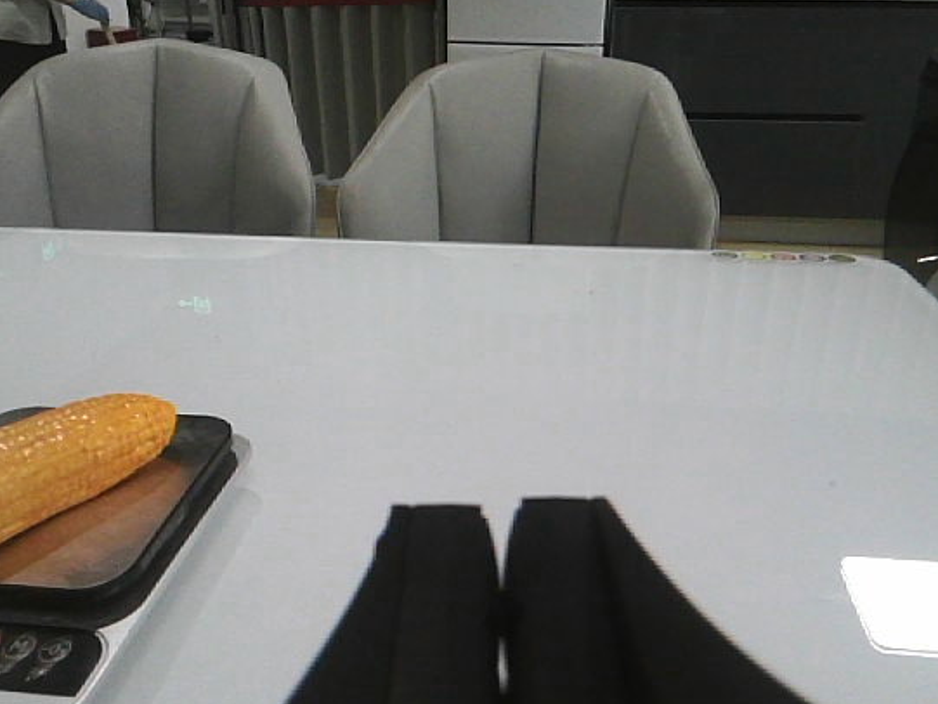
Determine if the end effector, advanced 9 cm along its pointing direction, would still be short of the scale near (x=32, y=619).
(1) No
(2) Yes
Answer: 2
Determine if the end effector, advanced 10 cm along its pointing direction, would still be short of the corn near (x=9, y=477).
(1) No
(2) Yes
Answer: 2
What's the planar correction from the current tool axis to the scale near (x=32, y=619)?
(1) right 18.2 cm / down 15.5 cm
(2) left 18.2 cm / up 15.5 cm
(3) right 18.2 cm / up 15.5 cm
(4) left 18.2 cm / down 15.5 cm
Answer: 4
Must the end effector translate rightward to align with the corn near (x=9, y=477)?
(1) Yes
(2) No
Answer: 2
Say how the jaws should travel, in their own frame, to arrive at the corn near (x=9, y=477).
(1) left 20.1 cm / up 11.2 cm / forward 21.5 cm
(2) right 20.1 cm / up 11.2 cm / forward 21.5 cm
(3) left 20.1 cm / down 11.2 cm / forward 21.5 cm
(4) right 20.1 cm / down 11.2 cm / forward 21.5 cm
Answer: 3
